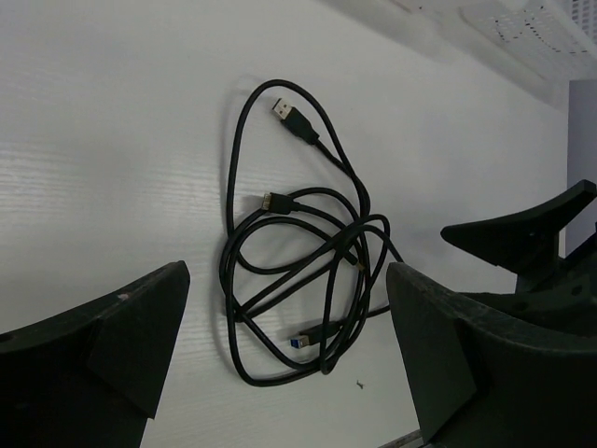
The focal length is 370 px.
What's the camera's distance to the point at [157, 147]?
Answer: 0.243 m.
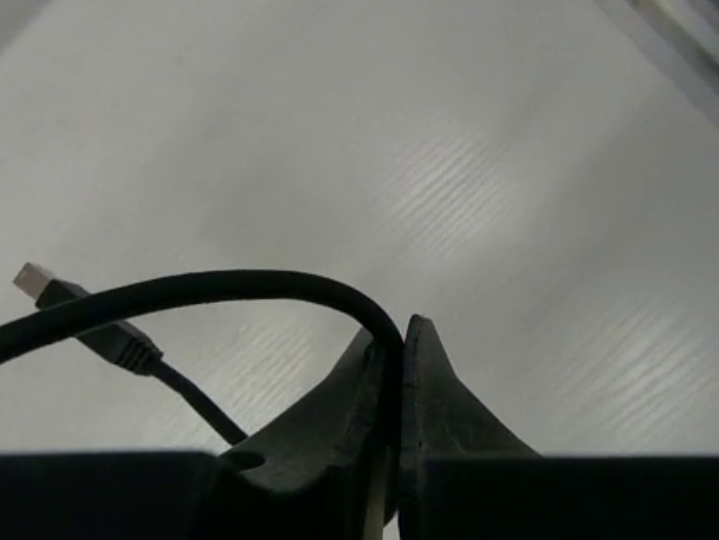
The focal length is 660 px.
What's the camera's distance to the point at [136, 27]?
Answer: 0.301 m.
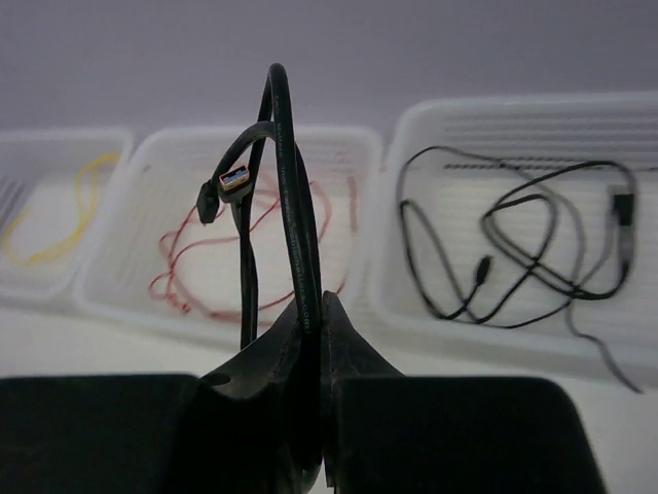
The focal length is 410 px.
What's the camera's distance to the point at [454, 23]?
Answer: 0.363 m.
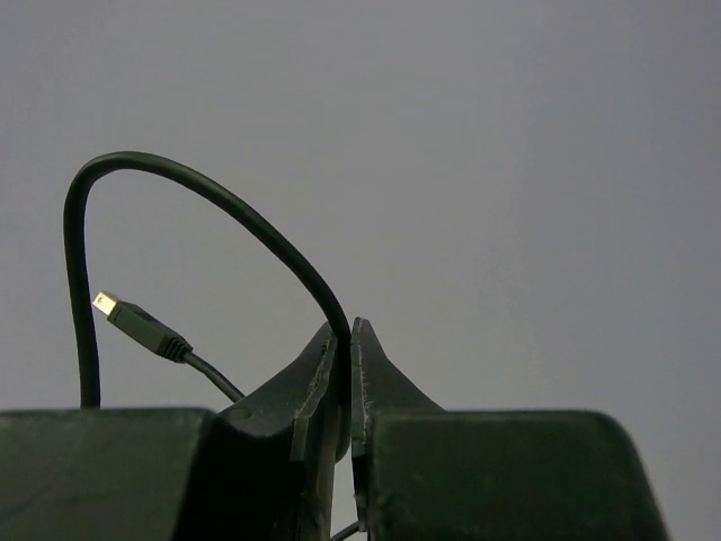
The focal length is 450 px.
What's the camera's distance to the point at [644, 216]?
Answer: 0.369 m.
